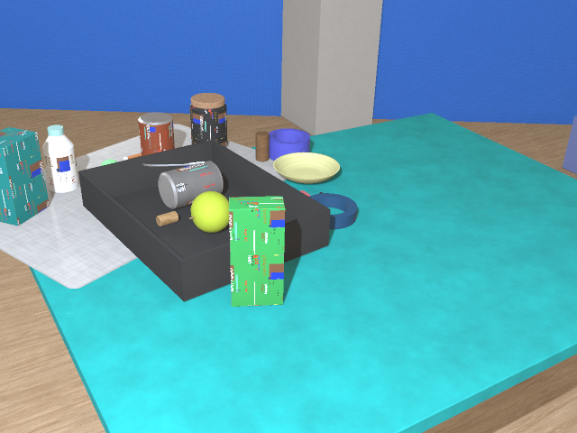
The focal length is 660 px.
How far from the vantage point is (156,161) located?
4.545ft

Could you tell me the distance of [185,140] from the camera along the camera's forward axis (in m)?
1.648

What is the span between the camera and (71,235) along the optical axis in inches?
48.31

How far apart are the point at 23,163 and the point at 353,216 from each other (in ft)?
2.039

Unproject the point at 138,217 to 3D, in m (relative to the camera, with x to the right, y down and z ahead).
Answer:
(-0.288, 0.003, 1.286)

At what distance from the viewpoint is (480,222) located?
131.3 cm

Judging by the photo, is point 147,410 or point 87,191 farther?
point 87,191

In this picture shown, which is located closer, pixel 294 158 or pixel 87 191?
pixel 87 191

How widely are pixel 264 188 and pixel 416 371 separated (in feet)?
1.777

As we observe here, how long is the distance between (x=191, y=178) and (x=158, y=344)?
1.385 ft

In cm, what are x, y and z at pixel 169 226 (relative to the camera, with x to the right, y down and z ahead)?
(-22.3, 2.0, 125.8)

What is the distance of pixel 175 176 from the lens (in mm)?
1288

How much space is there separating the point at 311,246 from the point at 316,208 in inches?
2.78

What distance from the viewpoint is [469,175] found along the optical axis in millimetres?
1514

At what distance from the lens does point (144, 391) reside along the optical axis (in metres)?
0.881

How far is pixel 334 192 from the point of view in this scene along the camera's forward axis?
1.417 metres

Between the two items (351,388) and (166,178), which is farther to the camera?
(166,178)
